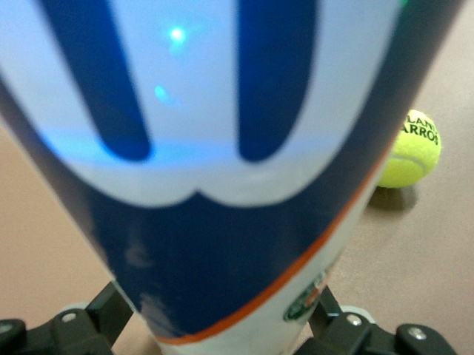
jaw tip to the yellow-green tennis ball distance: 16.7 centimeters
